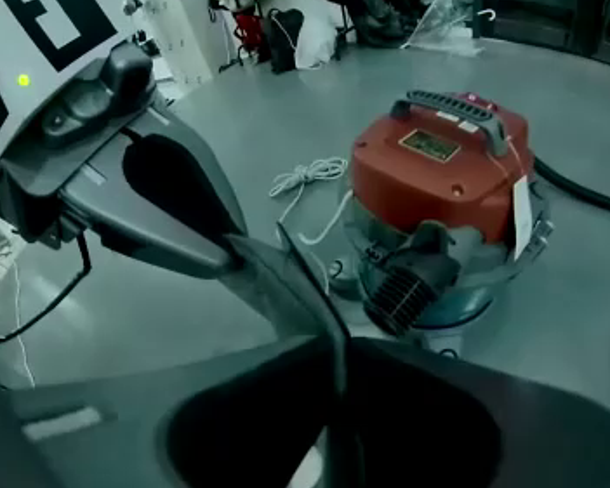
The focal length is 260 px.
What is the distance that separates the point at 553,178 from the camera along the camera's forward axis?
556 millimetres

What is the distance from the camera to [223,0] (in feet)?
5.216

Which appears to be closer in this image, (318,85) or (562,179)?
(562,179)

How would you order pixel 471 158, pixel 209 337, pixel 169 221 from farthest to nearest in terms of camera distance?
pixel 209 337
pixel 471 158
pixel 169 221

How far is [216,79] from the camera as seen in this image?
2063 mm

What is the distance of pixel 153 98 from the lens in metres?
0.147

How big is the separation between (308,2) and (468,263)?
2.081 metres

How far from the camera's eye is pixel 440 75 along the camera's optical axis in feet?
3.755

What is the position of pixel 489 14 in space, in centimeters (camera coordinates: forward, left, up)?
(106.7, -118.5, 149.6)

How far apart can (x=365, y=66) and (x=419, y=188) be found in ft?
5.388

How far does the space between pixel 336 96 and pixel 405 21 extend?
117.6 cm

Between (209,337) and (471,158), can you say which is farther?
(209,337)

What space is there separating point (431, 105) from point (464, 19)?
7.252ft

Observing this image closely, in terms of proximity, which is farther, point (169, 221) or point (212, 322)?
point (212, 322)

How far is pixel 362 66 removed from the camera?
56.07 inches

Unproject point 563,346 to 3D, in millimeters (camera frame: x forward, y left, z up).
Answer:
(412, -564, -256)

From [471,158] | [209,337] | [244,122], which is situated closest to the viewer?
[471,158]

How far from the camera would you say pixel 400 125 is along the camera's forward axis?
0.930ft

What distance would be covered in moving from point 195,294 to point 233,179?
509 millimetres

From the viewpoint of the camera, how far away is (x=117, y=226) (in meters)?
0.119

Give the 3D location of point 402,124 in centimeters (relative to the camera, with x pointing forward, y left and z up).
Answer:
(28.4, -11.8, 14.6)

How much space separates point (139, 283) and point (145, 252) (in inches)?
34.31

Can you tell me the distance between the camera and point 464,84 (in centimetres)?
104.3
